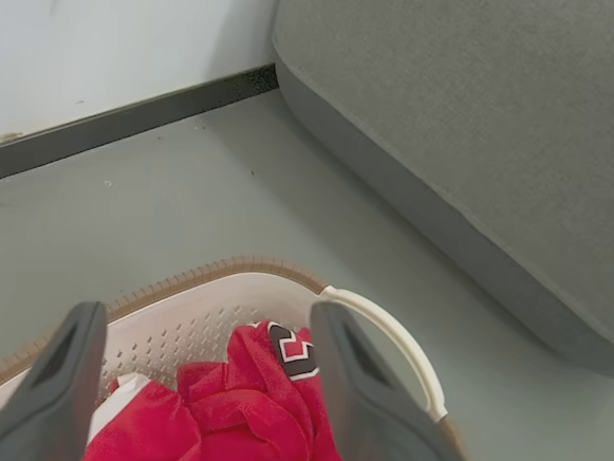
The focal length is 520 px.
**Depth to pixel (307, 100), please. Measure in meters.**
0.640 meters

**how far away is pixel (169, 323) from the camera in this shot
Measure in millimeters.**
351 millimeters

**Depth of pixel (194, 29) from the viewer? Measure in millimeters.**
602 millimeters

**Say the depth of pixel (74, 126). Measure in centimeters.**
57.0 centimeters

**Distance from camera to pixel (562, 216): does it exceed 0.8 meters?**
no

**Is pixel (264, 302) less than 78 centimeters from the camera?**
yes

